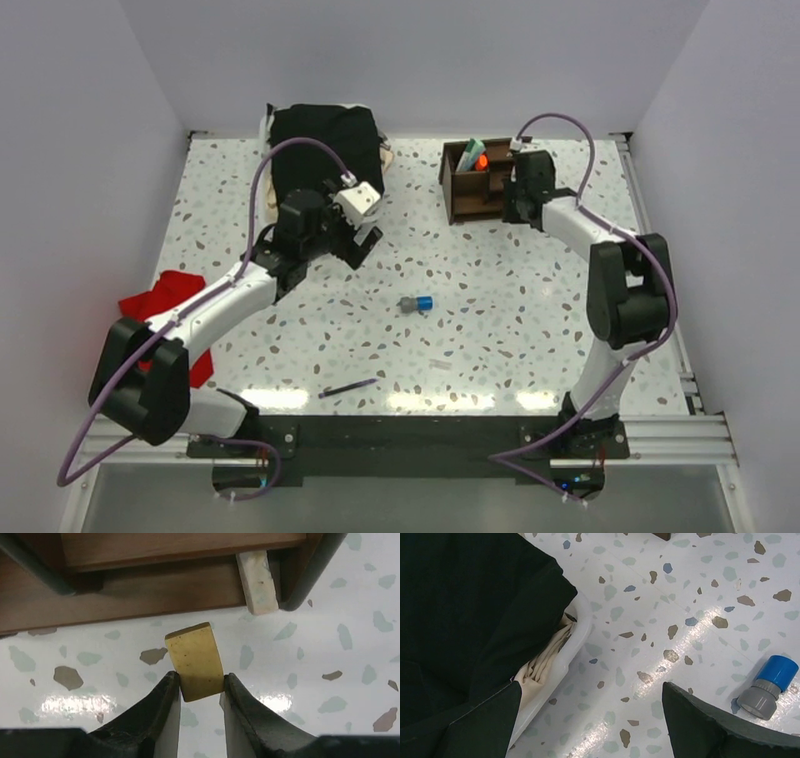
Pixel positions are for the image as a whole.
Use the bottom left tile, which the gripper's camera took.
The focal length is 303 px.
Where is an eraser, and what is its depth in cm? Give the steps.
Position in the image: (193, 661)
Edge pixels: (185, 628), (207, 696)
Size in pixels = √((207 − 185)² + (696 − 628)²) = 71 px
Real size ≈ 3.3 cm
Depth = focal length × real size ÷ size in pixels = 303 × 3.3 ÷ 71 = 14.1 cm
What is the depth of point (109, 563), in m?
0.11
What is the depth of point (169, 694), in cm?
11.2
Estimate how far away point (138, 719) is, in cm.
8.8
